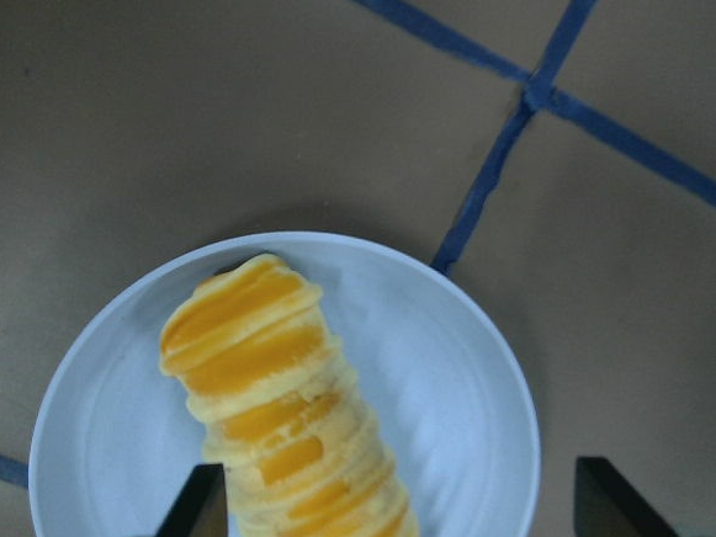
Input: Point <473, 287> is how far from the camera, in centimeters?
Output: About 25.3 cm.
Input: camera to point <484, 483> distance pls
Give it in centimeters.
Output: About 25.1 cm.
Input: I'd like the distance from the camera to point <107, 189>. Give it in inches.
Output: About 9.0 in.
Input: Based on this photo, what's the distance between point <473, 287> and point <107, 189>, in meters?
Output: About 0.159 m.
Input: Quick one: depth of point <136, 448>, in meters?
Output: About 0.240 m.
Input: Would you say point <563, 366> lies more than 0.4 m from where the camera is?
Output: No.
